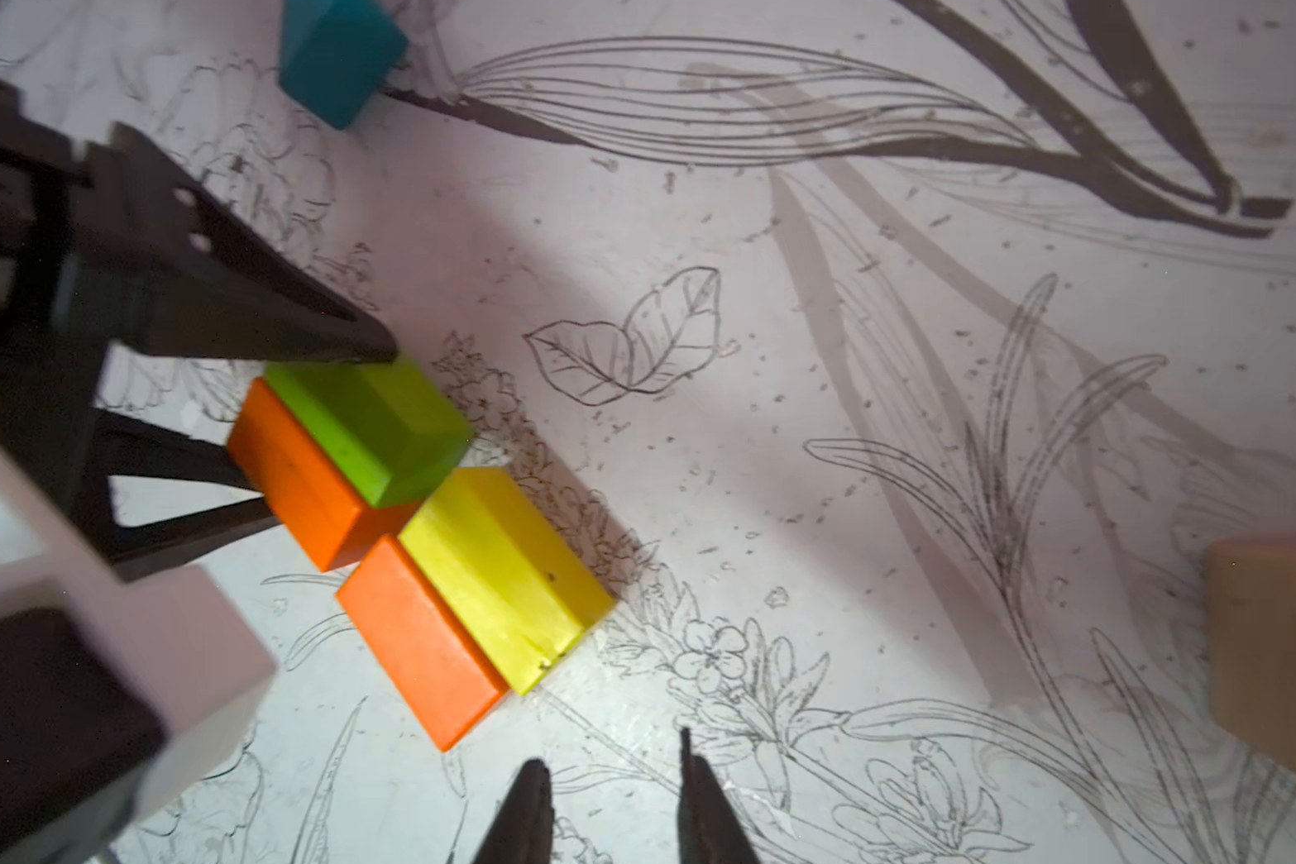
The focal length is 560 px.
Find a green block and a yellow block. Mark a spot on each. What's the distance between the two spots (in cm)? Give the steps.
Green block: pixel (374, 413), depth ≈ 17.1 cm
Yellow block: pixel (501, 565), depth ≈ 16.2 cm
Difference in the image plane ≈ 5.8 cm
Depth difference = 17.1 - 16.2 = 0.9 cm
Straight-line distance = √(difference in the image plane² + depth difference²) = √(5.8² + 0.9²) = 5.9 cm
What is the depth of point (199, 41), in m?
0.236
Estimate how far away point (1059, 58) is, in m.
0.144
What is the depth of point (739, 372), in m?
0.170
